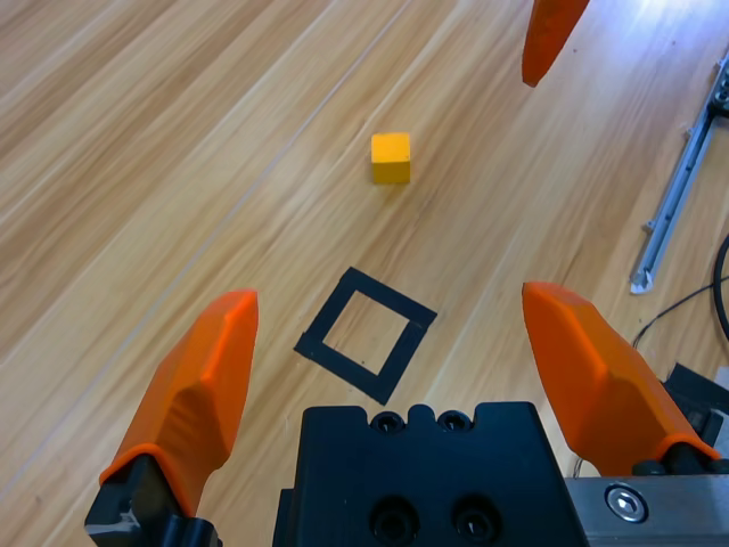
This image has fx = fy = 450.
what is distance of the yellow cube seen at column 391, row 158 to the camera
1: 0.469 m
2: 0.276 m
1
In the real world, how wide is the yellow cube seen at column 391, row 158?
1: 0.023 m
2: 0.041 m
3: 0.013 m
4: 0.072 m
2
